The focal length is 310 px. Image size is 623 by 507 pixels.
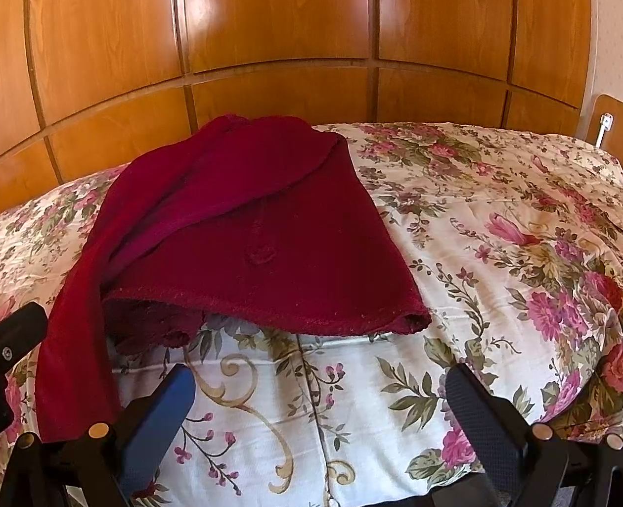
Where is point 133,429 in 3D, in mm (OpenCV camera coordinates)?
(-51, 48, 64)

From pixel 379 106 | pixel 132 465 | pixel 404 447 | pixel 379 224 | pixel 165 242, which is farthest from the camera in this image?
pixel 379 106

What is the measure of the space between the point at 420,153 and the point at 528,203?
0.199m

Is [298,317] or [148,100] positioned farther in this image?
[148,100]

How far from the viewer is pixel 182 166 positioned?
278 mm

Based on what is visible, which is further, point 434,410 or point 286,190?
point 286,190

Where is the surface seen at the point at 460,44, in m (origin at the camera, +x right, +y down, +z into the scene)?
(0.341, -0.502, 0.531)

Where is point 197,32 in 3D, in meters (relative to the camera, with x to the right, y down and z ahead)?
(-0.226, -0.443, 0.458)

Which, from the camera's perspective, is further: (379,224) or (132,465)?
(379,224)

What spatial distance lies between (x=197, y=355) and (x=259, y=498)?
0.340ft

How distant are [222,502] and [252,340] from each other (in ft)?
0.370

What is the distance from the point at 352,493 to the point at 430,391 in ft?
0.266

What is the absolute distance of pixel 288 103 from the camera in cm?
59.3

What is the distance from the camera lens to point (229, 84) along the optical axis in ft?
1.785

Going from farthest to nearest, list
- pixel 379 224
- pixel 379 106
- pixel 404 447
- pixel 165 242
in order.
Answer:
pixel 379 106 > pixel 379 224 > pixel 165 242 > pixel 404 447

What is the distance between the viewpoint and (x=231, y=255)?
212 millimetres

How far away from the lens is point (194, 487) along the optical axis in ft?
0.412

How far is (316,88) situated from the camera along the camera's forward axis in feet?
1.903

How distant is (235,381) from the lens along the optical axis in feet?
0.583

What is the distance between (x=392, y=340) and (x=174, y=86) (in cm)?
62.1

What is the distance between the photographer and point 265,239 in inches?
9.43

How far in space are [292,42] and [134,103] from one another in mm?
353

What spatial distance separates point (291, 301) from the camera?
19.6cm
